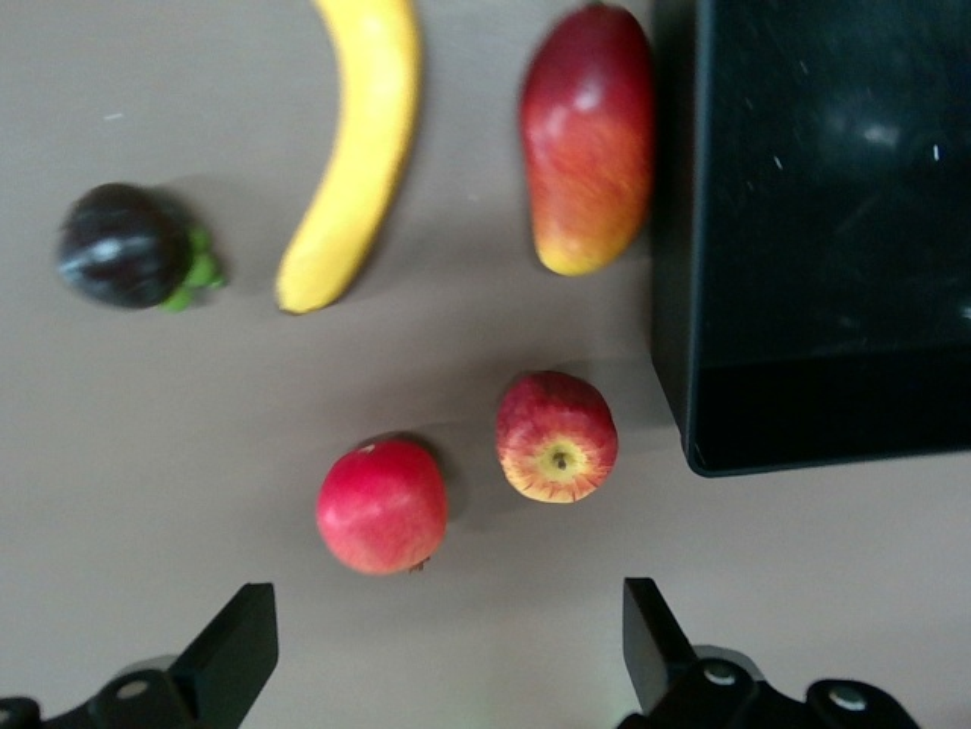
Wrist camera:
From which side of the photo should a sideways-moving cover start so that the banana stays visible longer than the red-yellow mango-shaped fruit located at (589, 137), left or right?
right
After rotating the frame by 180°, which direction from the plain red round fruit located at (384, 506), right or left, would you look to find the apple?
left
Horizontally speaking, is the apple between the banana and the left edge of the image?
no
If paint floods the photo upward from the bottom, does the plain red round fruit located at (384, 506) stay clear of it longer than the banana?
no
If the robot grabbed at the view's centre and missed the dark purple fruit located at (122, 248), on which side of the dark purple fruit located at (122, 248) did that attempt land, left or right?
right
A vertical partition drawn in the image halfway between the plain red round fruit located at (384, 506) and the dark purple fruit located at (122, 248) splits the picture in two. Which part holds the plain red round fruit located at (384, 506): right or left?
right
